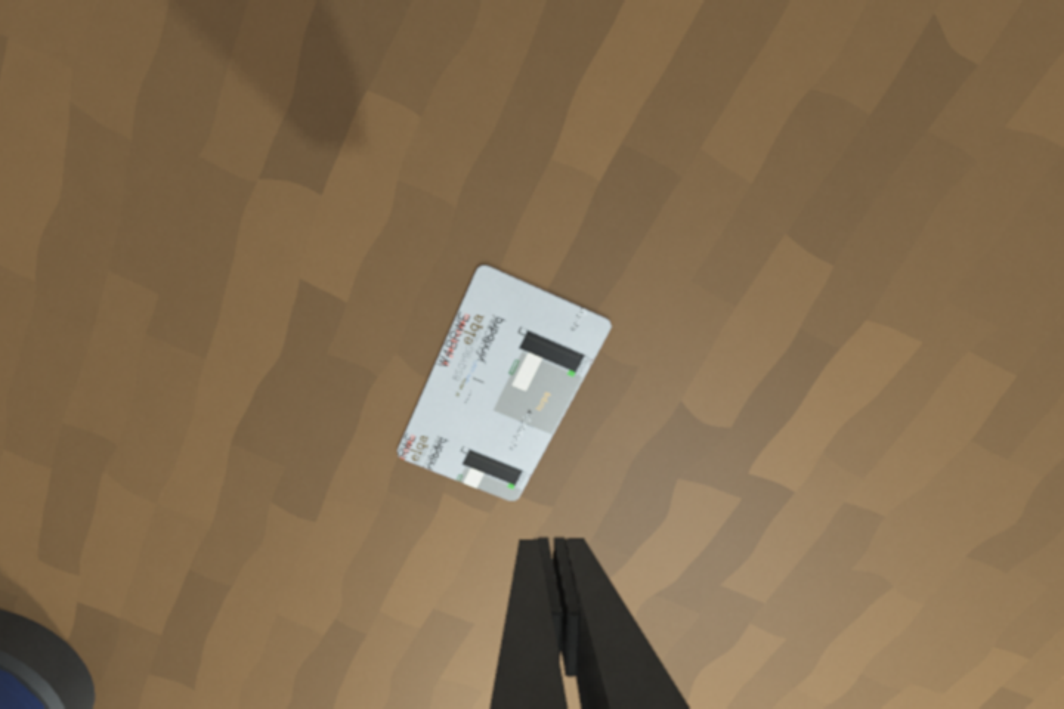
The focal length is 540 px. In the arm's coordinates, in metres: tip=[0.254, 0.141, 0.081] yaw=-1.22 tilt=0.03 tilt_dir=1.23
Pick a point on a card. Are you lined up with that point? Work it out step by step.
Card: pixel (501, 383)
Where the gripper would land: (526, 391)
Gap right in the picture ≈ -0.009 m
Gap up in the picture ≈ 0.004 m
Picture right, in the arm's axes = (cos(yaw), sin(yaw)) = (cos(-1.22), sin(-1.22)) = (0.344, -0.939)
Picture up, in the arm's axes = (-sin(yaw), cos(yaw)) = (0.939, 0.344)
Move = gap right × picture right + gap up × picture up = -0.009 × (0.344, -0.939) + 0.004 × (0.939, 0.344) = (0.001, 0.010) m
Goal = tip + move = (0.254, 0.141) + (0.001, 0.010) = (0.255, 0.151) m
Distance to move = √(0.001² + 0.010²) = 0.010 m
Lined up (within 0.02 m)? 0.010 < 0.02, so yes
